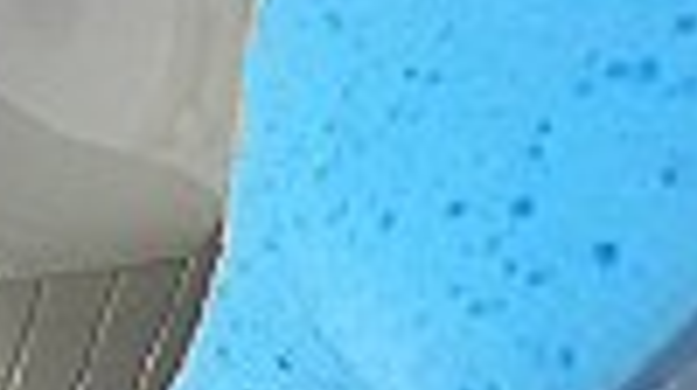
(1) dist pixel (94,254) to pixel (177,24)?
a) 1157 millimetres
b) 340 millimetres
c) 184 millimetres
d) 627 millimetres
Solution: c
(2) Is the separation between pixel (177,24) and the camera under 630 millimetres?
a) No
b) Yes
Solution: b
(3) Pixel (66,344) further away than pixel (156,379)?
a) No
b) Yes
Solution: a
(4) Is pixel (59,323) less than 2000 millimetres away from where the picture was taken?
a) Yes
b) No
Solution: a
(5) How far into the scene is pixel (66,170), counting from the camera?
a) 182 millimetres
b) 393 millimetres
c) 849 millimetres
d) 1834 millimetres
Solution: b
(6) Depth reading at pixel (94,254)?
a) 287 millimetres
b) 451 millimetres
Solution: b
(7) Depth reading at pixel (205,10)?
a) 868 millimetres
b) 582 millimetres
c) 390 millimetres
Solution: c
